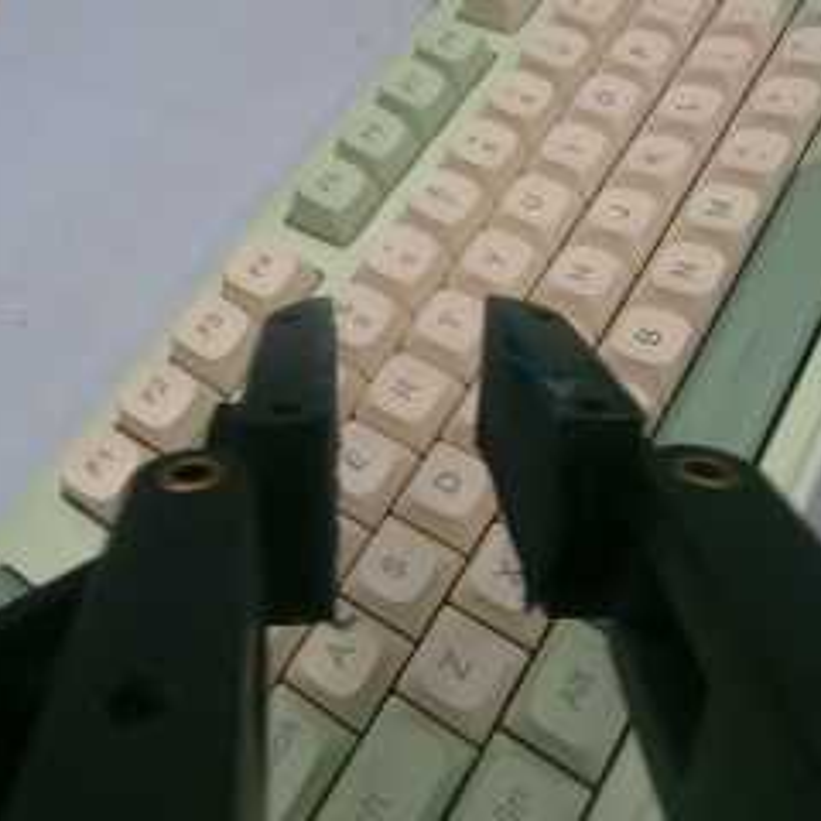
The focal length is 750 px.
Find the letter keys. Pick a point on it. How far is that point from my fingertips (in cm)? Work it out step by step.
Where the fingertips would meet: at (403, 379), depth ≈ 10.8 cm
Letter keys: at (422, 388), depth ≈ 15.5 cm
Ahead = object depth - fingertip depth = 15.5 - 10.8 = 4.7 cm
Right of the fingertips ≈ 0.6 cm
Down from the fingertips ≈ 0.0 cm
Straight-line distance = sqrt(ahead^2 + right^2 + down^2) = sqrt(4.7^2 + 0.6^2 + 0.0^2) = 4.7 cm
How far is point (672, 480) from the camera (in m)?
0.077
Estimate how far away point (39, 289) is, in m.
0.244
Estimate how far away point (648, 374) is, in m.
0.148
